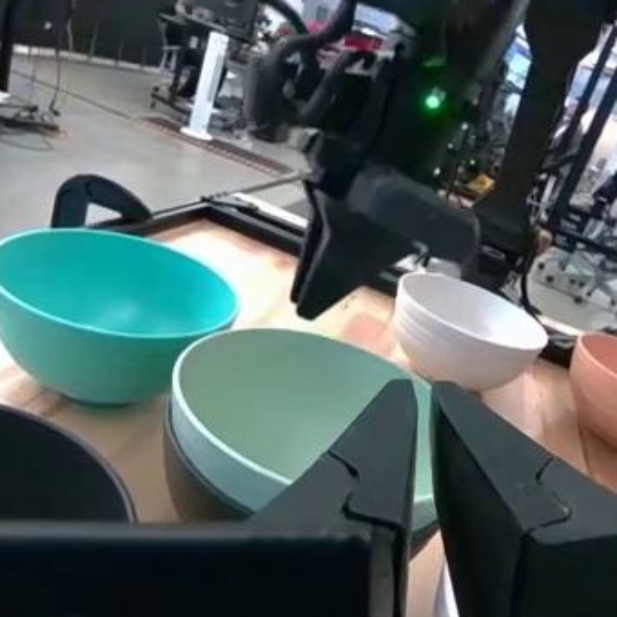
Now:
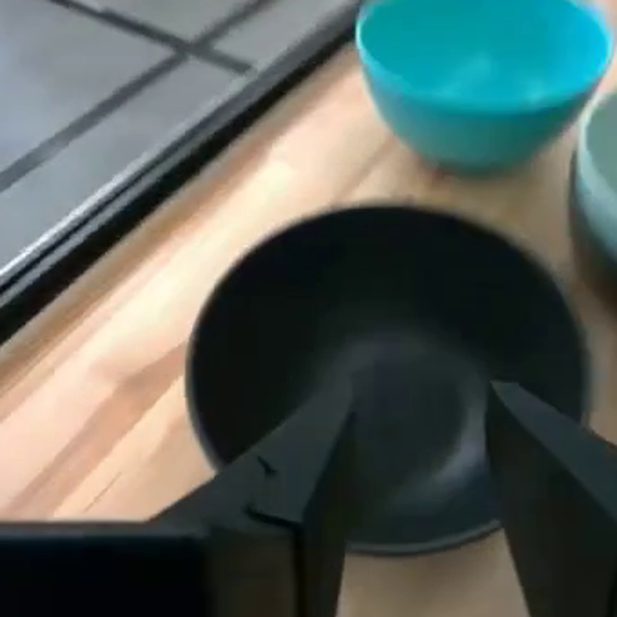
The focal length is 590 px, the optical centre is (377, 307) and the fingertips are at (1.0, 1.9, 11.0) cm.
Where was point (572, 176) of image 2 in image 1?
[169, 406]
